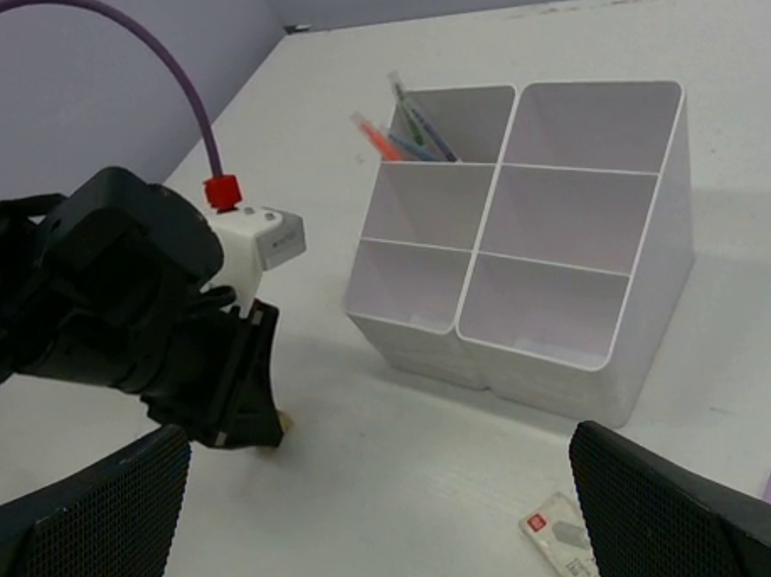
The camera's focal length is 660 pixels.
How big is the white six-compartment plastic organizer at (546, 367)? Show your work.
Real span ≈ 21.2 cm
Edge pixels: (376, 181), (689, 268)
Span in pixels = √((689 - 376)² + (268 - 181)²) = 325 px
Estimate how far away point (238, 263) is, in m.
0.396
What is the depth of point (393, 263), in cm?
45.7
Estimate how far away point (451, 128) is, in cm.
45.1
